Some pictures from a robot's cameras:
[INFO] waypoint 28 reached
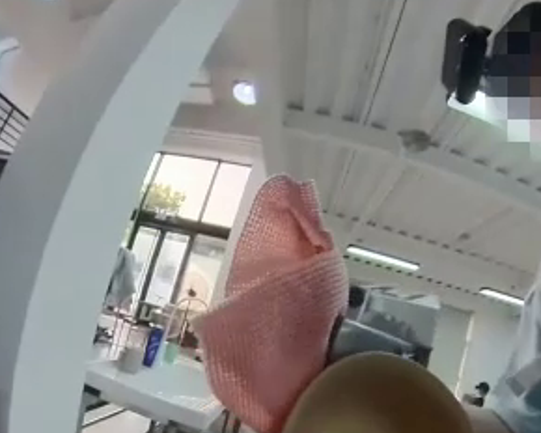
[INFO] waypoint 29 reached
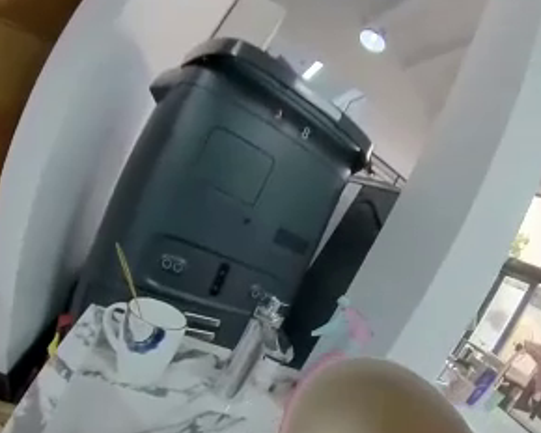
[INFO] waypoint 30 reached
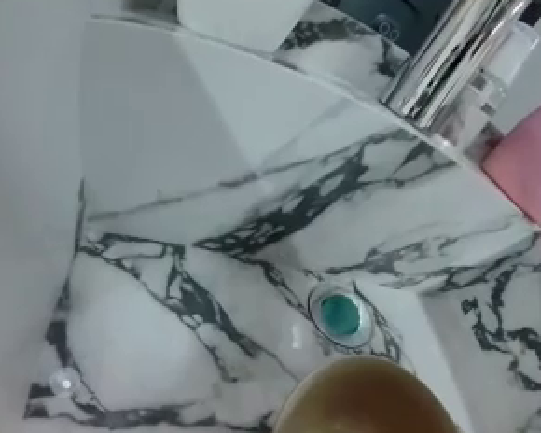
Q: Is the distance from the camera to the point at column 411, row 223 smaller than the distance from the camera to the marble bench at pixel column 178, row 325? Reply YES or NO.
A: NO
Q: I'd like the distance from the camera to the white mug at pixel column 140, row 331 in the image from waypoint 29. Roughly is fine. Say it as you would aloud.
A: one foot
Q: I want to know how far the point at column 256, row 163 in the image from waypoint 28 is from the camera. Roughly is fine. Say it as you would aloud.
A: nineteen feet
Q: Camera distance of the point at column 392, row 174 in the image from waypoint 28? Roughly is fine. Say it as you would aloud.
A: nine feet
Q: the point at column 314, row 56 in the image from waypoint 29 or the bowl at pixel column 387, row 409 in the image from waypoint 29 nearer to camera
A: the bowl at pixel column 387, row 409 in the image from waypoint 29
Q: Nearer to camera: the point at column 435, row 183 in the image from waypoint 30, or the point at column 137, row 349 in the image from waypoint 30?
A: the point at column 137, row 349 in the image from waypoint 30
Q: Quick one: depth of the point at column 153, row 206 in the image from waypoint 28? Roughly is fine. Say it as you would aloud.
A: nineteen feet
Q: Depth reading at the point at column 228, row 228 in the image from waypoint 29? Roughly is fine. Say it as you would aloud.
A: two feet
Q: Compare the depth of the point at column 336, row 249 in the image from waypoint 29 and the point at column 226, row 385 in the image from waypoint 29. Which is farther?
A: the point at column 336, row 249 in the image from waypoint 29
